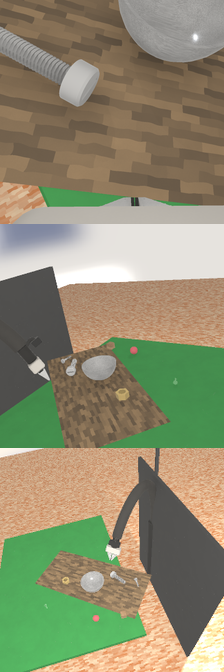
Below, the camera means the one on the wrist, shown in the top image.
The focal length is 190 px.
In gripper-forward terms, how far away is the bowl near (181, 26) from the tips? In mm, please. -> 123 millimetres
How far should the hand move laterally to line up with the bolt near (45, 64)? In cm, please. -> 7.3 centimetres to the left
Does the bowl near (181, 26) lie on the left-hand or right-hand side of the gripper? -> right
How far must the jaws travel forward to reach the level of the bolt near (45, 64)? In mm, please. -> 33 millimetres
